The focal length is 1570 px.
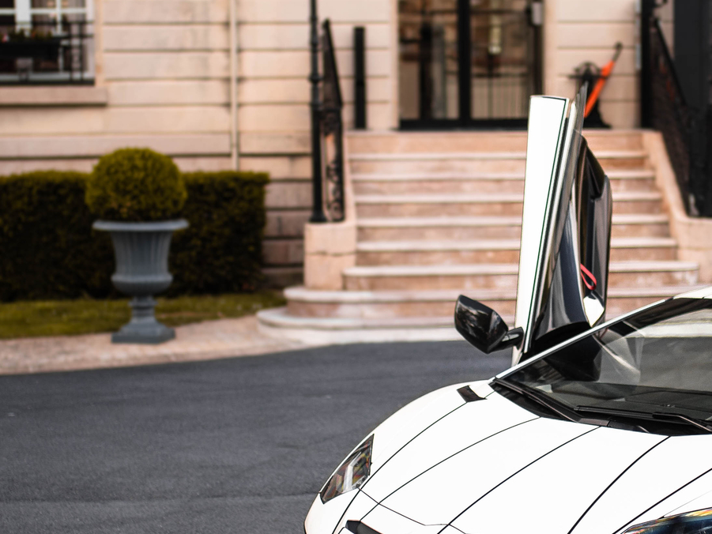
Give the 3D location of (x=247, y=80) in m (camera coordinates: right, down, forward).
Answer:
(-1.18, -2.04, 17.50)

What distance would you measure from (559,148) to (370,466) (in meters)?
1.69

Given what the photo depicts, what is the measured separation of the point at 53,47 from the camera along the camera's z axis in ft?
57.9

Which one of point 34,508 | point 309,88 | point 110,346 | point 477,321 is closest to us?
point 477,321

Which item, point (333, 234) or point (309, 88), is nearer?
point (333, 234)

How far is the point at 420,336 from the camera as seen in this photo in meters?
12.9

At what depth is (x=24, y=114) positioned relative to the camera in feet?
57.2

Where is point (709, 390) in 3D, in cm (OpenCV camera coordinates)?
(119, 42, 519)

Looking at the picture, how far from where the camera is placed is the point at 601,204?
255 inches

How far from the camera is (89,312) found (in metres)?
14.7

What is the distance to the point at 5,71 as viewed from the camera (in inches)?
697

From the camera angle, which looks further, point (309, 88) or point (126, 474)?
point (309, 88)

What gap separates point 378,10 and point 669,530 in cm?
1376

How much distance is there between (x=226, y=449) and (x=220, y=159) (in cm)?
909

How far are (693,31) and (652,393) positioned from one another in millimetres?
11589

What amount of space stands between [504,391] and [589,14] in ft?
41.8

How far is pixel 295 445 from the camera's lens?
28.7 ft

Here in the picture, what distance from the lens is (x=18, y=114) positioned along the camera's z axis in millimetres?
17446

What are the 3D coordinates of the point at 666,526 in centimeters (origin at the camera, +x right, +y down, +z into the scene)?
(86, 72, 428)

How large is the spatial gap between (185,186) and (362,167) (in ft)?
8.23

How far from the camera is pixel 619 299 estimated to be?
13.6 m

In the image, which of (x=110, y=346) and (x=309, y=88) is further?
(x=309, y=88)

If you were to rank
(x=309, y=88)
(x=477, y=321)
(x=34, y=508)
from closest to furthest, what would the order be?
(x=477, y=321)
(x=34, y=508)
(x=309, y=88)
